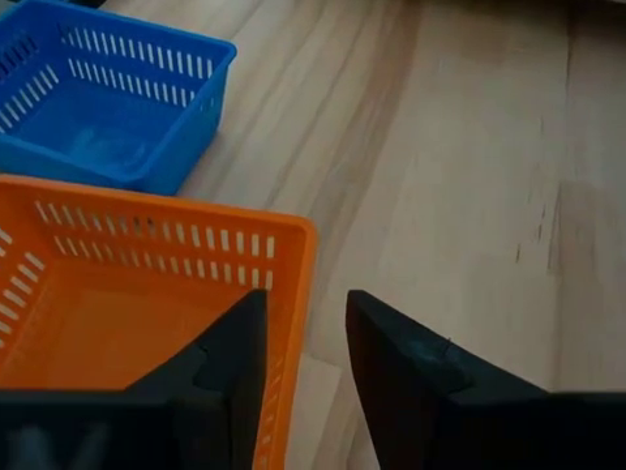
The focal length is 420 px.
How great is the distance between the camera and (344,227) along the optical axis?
0.249 metres

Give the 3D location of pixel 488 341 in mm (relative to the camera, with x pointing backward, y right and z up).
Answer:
(-218, 87, -53)

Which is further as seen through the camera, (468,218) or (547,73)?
(547,73)

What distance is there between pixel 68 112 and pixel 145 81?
0.059 meters

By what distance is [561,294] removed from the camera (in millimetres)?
236

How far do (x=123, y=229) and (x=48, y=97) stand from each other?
16.3cm

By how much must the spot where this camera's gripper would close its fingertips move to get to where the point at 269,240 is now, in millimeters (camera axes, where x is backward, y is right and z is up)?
(-79, -20, 17)

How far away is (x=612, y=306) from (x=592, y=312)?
13mm

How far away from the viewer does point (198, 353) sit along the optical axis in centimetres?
6.8

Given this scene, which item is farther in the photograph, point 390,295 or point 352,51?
point 352,51

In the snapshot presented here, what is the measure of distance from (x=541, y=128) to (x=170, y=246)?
26.4cm

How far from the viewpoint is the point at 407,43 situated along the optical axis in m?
0.353

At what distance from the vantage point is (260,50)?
0.337 meters

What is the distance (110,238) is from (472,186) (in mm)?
214

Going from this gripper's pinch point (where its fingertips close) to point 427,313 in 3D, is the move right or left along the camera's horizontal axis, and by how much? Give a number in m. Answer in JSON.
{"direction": "right", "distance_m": 0.058}

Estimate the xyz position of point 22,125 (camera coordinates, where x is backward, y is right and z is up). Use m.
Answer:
(-0.268, -0.196, 0.074)

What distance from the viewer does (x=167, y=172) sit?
0.706 feet

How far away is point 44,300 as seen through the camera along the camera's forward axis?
0.205 m

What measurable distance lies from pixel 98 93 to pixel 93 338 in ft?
0.607

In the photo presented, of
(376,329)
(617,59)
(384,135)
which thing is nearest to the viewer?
(376,329)

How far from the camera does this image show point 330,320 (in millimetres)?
217

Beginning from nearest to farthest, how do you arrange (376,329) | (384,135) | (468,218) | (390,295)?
(376,329) → (390,295) → (468,218) → (384,135)

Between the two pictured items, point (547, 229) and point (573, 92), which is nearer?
point (547, 229)

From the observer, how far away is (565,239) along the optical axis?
256 mm

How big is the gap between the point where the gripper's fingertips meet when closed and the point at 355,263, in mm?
128

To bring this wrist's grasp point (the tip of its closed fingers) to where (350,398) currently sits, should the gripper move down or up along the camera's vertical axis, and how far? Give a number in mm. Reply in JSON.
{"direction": "down", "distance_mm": 56}

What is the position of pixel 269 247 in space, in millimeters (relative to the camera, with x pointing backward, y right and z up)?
(-191, -20, -6)
